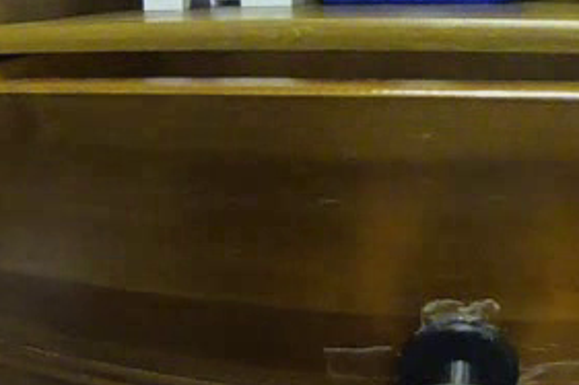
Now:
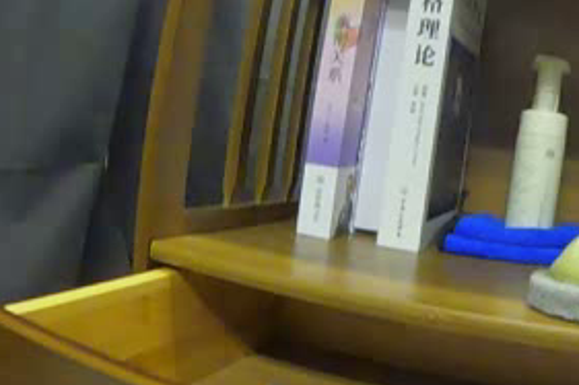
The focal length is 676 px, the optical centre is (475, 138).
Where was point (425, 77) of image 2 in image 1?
out of view
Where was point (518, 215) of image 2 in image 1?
out of view
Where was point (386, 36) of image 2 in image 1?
out of view
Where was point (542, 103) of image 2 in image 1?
out of view
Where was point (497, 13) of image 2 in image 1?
out of view
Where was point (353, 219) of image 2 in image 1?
out of view
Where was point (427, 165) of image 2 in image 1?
out of view
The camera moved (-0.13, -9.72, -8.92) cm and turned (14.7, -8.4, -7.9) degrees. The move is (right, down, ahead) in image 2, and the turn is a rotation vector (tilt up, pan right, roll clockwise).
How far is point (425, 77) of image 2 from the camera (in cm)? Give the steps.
Same point in image 1: out of view, so can't triangulate
Estimated depth: about 53.8 cm
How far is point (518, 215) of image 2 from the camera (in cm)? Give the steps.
Same point in image 1: out of view, so can't triangulate
Estimated depth: about 60.3 cm
